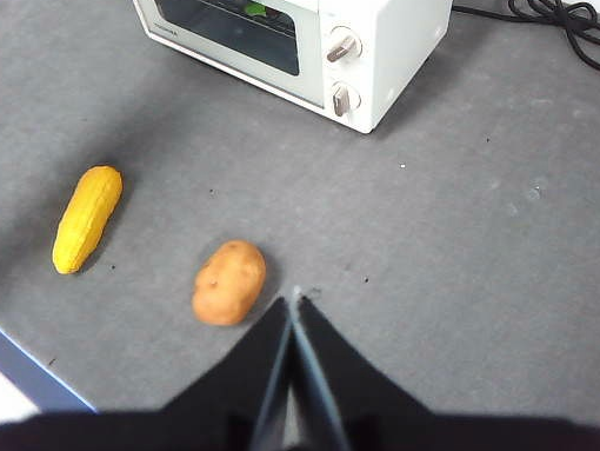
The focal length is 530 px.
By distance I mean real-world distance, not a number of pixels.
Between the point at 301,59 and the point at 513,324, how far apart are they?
0.355 m

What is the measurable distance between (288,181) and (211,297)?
187 mm

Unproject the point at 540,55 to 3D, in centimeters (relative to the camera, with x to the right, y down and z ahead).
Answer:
(32.0, -22.6, 70.5)

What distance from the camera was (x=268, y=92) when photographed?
706 millimetres

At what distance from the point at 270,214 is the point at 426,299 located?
19.6cm

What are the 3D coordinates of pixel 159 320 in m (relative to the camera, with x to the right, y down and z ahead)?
(-0.146, 0.099, 0.554)

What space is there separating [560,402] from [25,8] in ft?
2.958

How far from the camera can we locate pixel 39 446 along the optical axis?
53mm

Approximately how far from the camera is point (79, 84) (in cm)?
73.5

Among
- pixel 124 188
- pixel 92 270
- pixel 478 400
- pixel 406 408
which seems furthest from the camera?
pixel 124 188

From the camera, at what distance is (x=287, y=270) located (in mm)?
573

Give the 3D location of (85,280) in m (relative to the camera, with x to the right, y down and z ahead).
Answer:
(-0.235, 0.060, 0.582)

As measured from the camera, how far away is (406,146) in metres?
0.645

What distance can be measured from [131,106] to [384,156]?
344 mm

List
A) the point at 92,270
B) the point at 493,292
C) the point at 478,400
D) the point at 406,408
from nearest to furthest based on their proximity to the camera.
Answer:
the point at 406,408 < the point at 478,400 < the point at 493,292 < the point at 92,270

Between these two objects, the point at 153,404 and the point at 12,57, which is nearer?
the point at 153,404

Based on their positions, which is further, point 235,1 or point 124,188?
point 124,188

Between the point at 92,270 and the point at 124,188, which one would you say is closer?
the point at 92,270

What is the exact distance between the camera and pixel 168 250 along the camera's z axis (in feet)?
1.953

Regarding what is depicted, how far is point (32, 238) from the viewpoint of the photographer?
613 mm

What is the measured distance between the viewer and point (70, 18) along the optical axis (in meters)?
0.808

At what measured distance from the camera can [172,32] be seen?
0.706 m

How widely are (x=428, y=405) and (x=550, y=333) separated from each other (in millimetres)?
139
